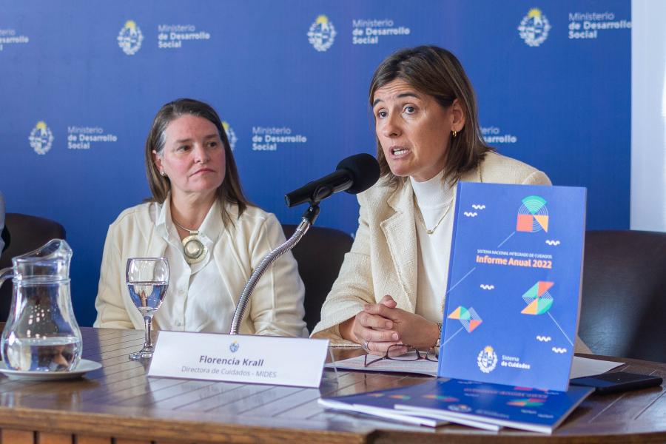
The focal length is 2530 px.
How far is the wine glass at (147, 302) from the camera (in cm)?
414.1
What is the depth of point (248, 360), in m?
3.94
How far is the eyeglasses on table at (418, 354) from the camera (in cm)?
422.0
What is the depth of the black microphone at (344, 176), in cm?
414.0
